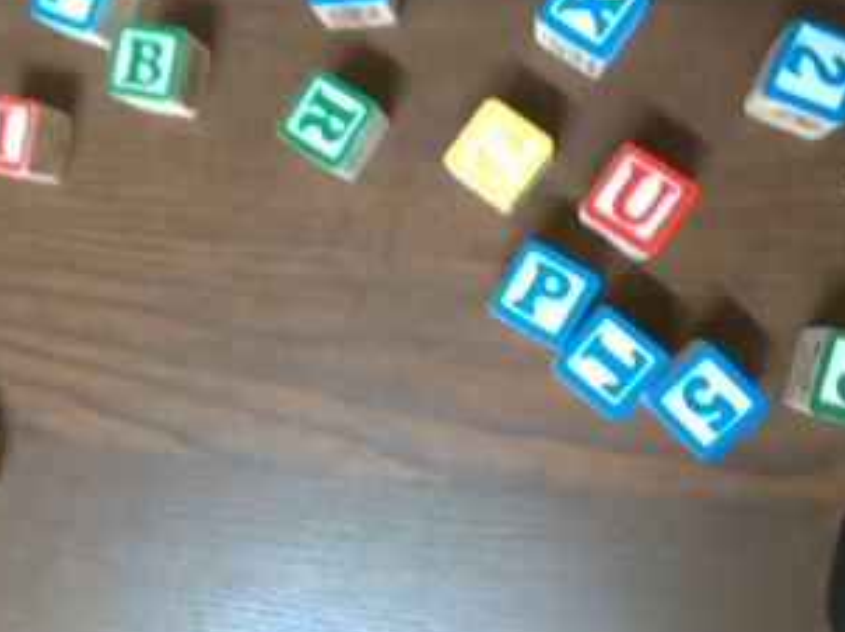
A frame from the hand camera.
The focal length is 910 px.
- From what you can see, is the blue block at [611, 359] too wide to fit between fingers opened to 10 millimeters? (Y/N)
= Y
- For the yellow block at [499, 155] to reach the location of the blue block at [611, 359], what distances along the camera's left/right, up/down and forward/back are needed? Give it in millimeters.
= 38 to the right, 74 down, 11 back
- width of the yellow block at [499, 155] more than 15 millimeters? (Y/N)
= Y
